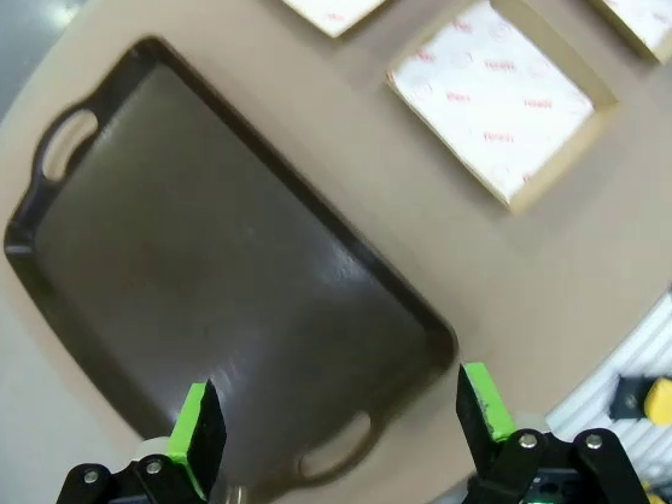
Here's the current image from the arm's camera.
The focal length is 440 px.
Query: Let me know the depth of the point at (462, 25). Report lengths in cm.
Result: 31.3
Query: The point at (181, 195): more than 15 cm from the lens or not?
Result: yes
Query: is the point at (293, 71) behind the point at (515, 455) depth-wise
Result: yes
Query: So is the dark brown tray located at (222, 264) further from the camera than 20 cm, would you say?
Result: yes
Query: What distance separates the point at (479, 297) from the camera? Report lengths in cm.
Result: 33.3
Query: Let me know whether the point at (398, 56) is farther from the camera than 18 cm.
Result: yes
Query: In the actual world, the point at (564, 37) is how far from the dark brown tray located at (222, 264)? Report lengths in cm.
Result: 33.3
